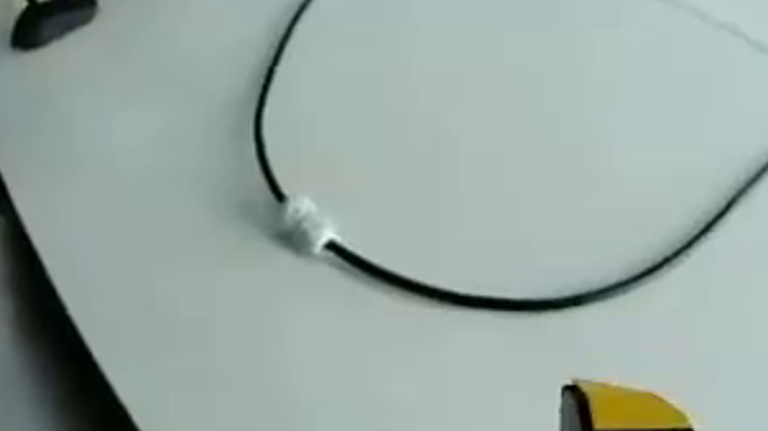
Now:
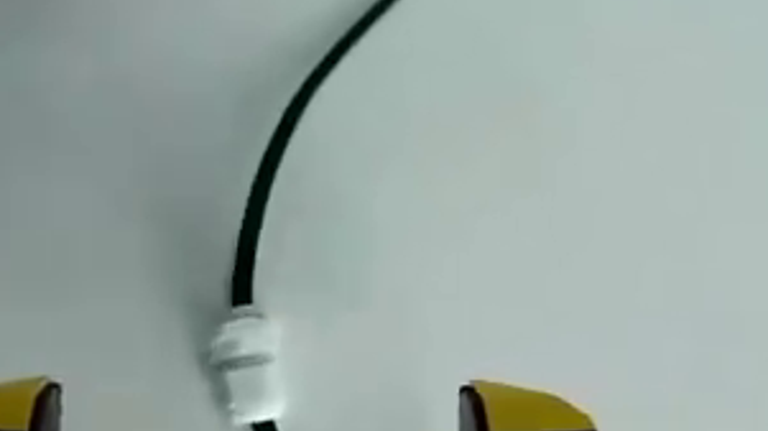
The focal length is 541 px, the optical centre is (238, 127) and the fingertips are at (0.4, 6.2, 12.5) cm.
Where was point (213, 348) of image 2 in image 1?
[281, 228]
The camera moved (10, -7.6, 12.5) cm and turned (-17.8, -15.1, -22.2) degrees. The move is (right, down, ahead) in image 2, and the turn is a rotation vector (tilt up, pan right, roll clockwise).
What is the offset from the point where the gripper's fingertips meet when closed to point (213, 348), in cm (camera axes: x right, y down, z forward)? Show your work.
Same point in image 1: (281, 228)
Lens distortion: small
Corrected for the turn = (281, 228) rotated by (17.8, 15.1, 22.2) degrees = (416, 100)
Parallax in y = 100 - 348 = -248 px
Pixels from centre = 100 - 127 = -27 px
Depth = (focal length × move down - pixels from centre × move ahead) / parallax = (541 × (-7.6) - (-27) × 12.5) / (-248) = (-4111.6 - (-337.5)) / (-248) = -3774.1 / (-248) = 15.2 cm
Right of the camera ≈ -0.7 cm
Down from the camera ≈ 6.6 cm
From the fingertips = (right, down, depth) - fingertips = (-0.7, 6.6, 15.2) - (0.4, 6.2, 12.5) = (-1.1, 0.4, 2.7) cm
Would closing now pinch that exact spot? no
